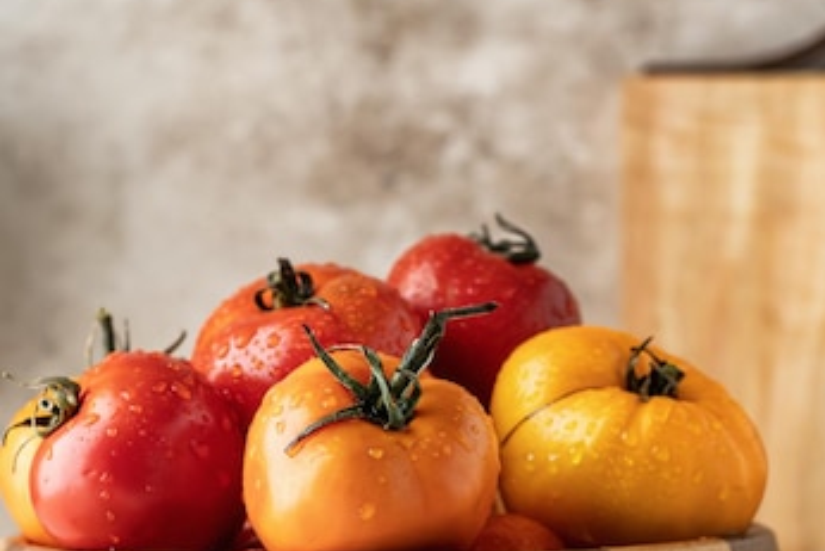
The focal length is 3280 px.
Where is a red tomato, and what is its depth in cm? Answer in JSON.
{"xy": [289, 323], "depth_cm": 97.7}
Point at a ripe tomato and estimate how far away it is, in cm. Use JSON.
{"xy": [623, 442], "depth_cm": 95.6}
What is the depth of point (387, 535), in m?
0.92
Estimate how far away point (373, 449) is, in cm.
90.8
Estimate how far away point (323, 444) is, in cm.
90.7
